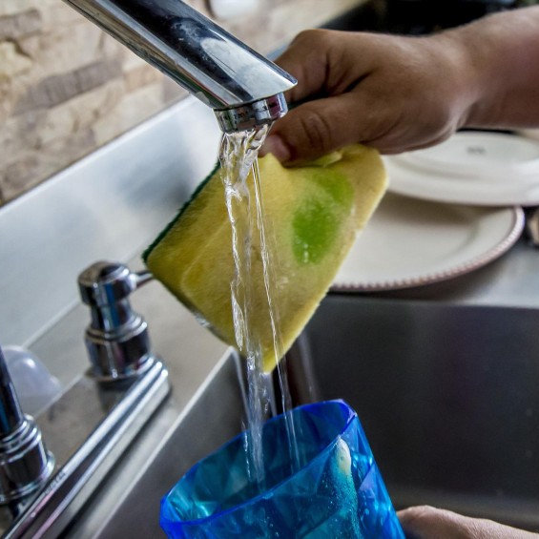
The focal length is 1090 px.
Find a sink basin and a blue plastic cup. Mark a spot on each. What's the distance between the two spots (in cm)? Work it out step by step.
Sink basin: at (454, 415), depth ≈ 79.9 cm
Blue plastic cup: at (287, 485), depth ≈ 48.7 cm
Difference across the image ≈ 12.3 cm
Depth difference = 79.9 − 48.7 = 31.2 cm
Total distance = √(difference across the image² + depth difference²) = √(12.3² + 31.2²) = 33.5 cm
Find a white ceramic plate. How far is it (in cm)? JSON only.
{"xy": [490, 172], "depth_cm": 87.8}
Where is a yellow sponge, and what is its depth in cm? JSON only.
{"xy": [296, 246], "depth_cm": 59.9}
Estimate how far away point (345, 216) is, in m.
0.615
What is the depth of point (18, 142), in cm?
71.4
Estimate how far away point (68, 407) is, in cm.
65.6
